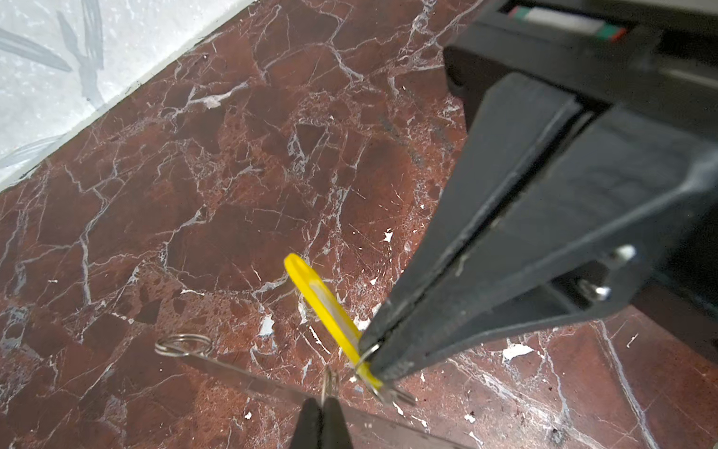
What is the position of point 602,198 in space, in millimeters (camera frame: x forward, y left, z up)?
(68, -47, 5)

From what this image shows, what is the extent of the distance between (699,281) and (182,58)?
21.90 inches

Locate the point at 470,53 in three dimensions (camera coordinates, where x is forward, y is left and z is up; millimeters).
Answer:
(98, -31, 46)

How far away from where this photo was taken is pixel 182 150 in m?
0.392

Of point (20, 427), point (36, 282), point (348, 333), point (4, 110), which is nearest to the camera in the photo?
point (348, 333)

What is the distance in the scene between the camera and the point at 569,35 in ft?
0.285

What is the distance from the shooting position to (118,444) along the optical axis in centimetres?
27.3

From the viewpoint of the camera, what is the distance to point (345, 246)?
352 mm

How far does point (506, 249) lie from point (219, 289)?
0.319 m

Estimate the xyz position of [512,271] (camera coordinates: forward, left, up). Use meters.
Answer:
(0.075, -0.033, -0.010)

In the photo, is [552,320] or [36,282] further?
[36,282]

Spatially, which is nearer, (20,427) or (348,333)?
(348,333)

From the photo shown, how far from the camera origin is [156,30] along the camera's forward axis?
442 millimetres

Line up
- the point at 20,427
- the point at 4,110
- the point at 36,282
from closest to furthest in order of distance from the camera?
1. the point at 20,427
2. the point at 36,282
3. the point at 4,110

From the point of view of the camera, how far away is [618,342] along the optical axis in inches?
12.82

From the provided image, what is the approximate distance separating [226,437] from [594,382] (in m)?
0.342

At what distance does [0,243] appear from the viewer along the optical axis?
0.340 metres

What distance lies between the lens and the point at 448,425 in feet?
0.962

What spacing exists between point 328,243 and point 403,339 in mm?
271

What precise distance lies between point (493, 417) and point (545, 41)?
0.302 metres

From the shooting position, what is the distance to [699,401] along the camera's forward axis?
0.310m

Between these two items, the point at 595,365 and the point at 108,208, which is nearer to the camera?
the point at 595,365

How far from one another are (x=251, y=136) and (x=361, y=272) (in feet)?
0.712
